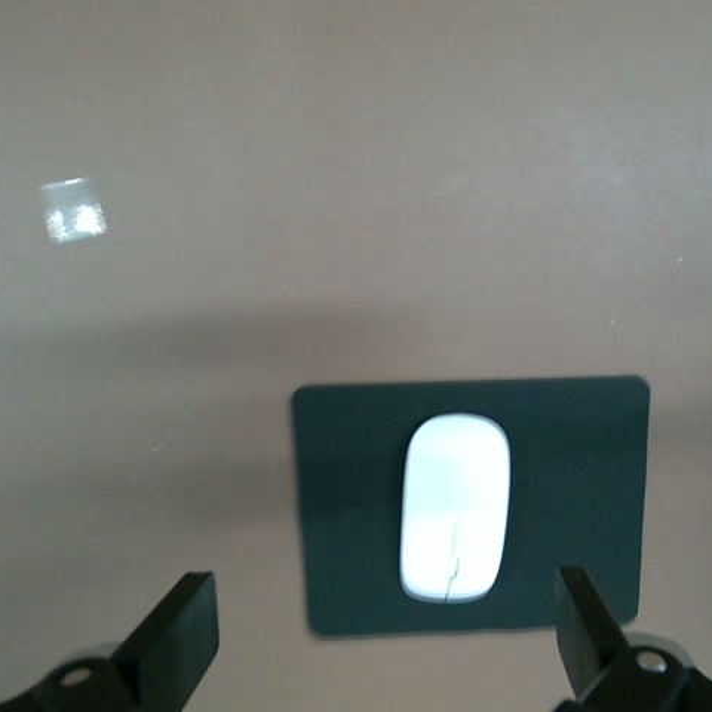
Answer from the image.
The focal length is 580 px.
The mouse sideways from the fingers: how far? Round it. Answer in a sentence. Laterally, the mouse lies away from the gripper tips by 3 cm right.
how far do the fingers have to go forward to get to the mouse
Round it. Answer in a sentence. The axial distance from the jaws to the mouse is 16 cm.
